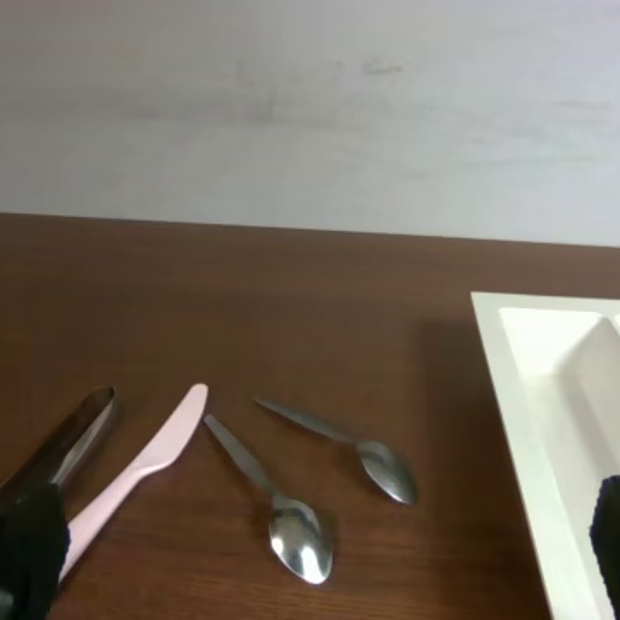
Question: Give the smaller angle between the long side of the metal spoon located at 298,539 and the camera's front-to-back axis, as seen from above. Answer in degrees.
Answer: 34 deg.

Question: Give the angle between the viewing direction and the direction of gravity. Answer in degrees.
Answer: 59 deg.

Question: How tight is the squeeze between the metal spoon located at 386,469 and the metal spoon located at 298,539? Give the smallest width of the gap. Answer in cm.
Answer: 4.0 cm.

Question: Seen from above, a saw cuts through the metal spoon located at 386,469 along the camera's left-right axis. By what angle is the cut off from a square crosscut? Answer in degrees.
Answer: 46 deg.

